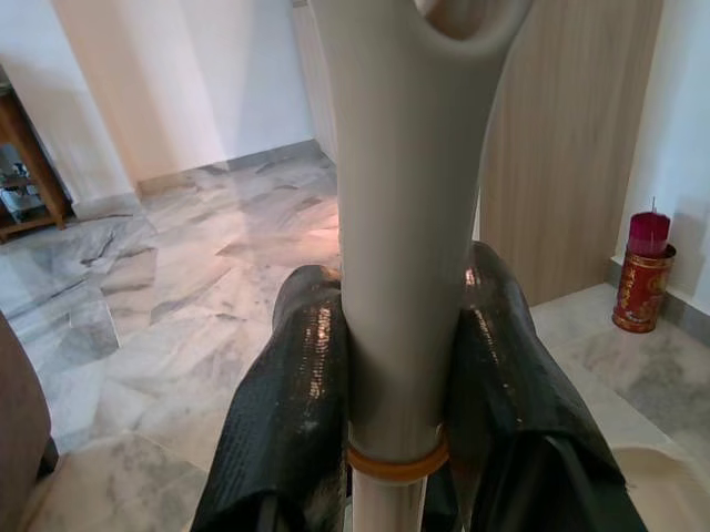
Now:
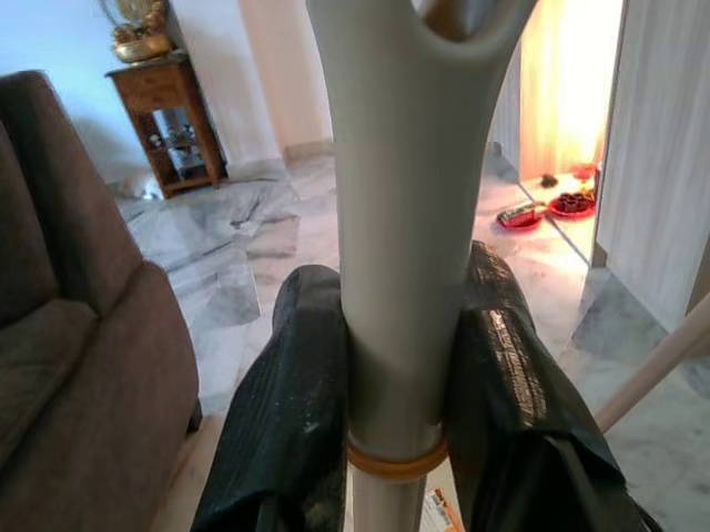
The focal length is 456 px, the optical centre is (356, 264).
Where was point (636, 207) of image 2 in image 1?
hidden
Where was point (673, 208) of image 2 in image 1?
hidden
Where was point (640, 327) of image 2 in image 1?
hidden
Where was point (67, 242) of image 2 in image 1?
out of view
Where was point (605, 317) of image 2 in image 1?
hidden
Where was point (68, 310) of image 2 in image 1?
out of view
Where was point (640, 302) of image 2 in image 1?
hidden
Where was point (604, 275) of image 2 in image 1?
hidden
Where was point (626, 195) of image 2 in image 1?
hidden
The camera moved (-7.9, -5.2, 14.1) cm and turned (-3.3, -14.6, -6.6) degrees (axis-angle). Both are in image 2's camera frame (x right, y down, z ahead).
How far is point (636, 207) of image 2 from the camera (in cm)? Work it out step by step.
Same point in image 1: hidden, so can't triangulate
Depth by eye ≈ 107.9 cm
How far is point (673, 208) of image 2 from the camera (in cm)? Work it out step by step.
Same point in image 1: hidden, so can't triangulate
Depth by eye ≈ 93.1 cm
